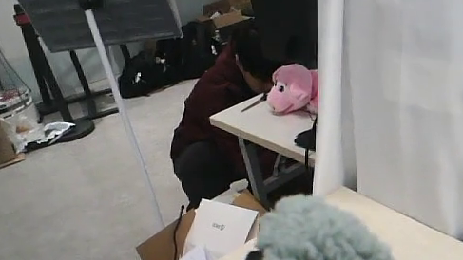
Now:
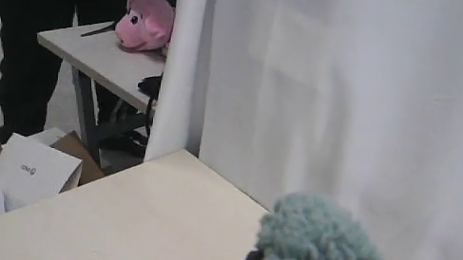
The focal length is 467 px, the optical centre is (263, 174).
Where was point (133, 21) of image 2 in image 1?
[280, 90]
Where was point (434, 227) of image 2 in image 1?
out of view
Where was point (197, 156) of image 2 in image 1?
[355, 189]
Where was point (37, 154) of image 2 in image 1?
[222, 212]
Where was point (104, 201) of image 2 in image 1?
hidden
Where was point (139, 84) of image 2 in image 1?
[295, 140]
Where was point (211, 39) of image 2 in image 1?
[350, 92]
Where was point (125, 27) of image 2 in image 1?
[274, 96]
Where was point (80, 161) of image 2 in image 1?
[257, 213]
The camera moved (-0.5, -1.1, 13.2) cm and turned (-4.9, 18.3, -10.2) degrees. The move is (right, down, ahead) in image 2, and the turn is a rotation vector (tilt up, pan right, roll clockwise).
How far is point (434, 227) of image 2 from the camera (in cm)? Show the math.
Same point in image 1: out of view, so can't triangulate
Depth ~ 52.3 cm
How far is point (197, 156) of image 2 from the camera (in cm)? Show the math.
Same point in image 1: (355, 189)
Lens distortion: small
Corrected for the turn = (355, 189) rotated by (4.9, -18.3, 10.2) degrees = (205, 152)
Disparity in x = 205 - 197 = 8 px, too small to triangulate
Depth ~ 79.3 cm
